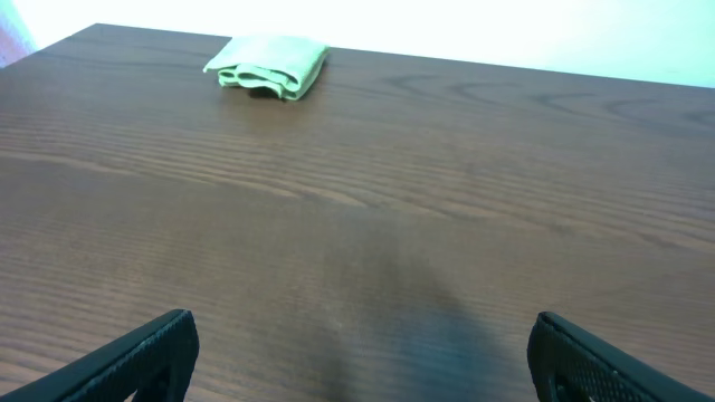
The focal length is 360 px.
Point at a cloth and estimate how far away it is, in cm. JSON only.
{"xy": [272, 61], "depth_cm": 43.9}
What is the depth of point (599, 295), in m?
0.269
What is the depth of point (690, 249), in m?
0.305
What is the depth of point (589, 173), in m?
0.376
